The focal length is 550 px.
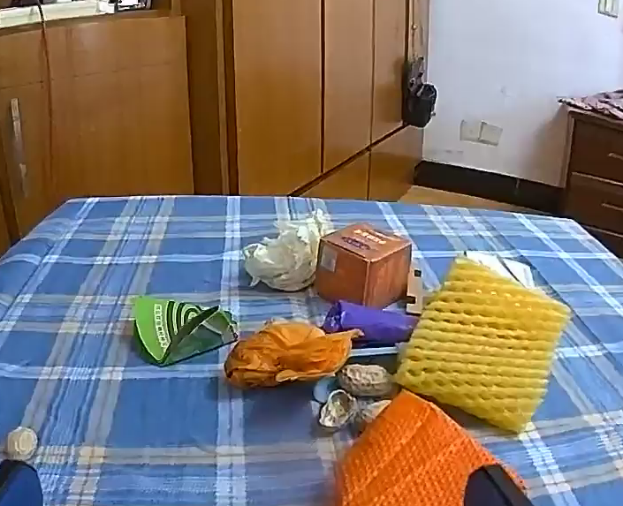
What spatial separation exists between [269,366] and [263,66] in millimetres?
834

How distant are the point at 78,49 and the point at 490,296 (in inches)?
27.22

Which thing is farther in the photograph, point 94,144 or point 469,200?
point 469,200

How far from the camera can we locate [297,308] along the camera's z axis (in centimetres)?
36.0

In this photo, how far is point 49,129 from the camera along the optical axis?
721mm

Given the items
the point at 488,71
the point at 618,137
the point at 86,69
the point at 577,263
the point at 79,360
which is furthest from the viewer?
the point at 488,71

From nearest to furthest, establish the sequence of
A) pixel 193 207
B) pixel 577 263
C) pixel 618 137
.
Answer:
pixel 577 263
pixel 193 207
pixel 618 137

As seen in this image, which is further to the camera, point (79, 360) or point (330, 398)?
point (79, 360)

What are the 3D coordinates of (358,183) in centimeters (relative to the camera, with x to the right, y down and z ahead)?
(14.3, -21.2, 163.6)

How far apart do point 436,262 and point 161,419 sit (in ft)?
0.878

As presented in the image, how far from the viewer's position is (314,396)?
27.6 cm

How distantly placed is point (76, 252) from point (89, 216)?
86mm

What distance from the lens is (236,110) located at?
939mm

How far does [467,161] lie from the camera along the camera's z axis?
2.370 meters

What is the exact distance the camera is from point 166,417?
0.256 metres

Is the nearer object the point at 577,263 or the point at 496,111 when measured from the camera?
the point at 577,263

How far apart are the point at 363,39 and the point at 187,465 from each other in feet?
4.760

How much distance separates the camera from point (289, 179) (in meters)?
1.189

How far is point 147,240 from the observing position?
453 millimetres

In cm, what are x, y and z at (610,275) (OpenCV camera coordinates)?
(27.3, 1.3, 44.2)

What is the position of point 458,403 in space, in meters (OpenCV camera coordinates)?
(0.076, 0.074, 0.261)

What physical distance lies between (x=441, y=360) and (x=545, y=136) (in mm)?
2208

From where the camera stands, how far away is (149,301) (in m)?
0.324
